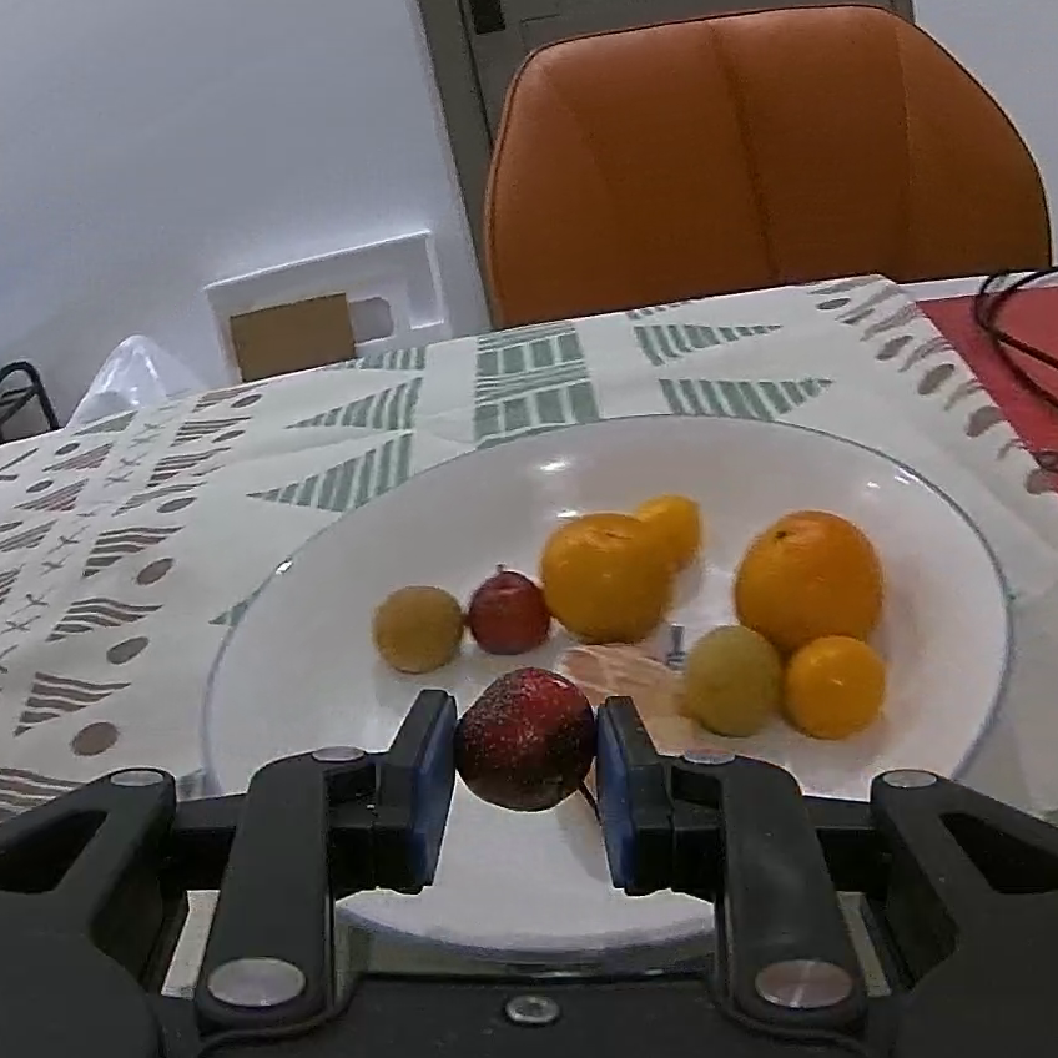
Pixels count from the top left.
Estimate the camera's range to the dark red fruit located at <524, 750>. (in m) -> 0.121 m
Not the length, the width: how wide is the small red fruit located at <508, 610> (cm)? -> 2.4 cm
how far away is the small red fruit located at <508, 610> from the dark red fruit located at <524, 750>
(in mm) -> 146 mm
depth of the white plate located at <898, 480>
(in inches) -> 9.9 in
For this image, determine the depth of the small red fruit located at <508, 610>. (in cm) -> 26.7 cm
